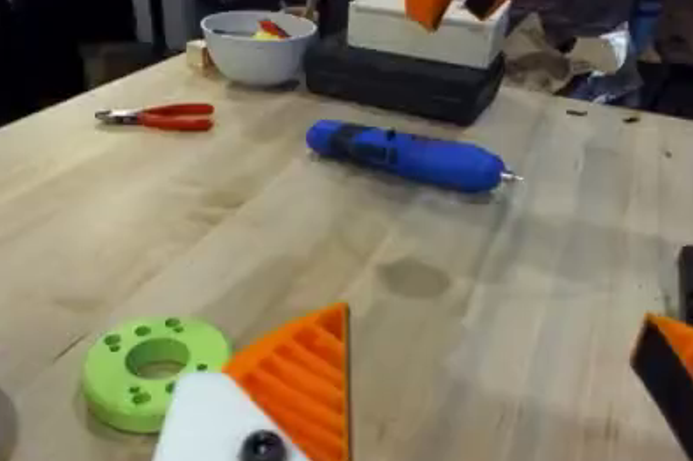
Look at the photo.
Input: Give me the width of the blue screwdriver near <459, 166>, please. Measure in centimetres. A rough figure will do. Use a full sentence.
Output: Edge to edge, the blue screwdriver near <459, 166> spans 4 cm.
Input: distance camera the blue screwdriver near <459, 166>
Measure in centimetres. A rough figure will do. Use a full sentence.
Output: The camera is separated from the blue screwdriver near <459, 166> by 61 cm.
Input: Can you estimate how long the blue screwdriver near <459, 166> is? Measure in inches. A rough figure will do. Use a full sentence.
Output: The span of the blue screwdriver near <459, 166> along its longest direction is 9 in.
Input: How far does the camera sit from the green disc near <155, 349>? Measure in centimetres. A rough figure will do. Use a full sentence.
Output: The green disc near <155, 349> has a depth from the camera of 40 cm.
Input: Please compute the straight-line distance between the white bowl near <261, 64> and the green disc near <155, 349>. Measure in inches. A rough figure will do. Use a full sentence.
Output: Measured point to point, the white bowl near <261, 64> and the green disc near <155, 349> are 21 in apart.
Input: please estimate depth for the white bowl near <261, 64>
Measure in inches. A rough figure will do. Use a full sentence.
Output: The camera is separated from the white bowl near <261, 64> by 32 in.
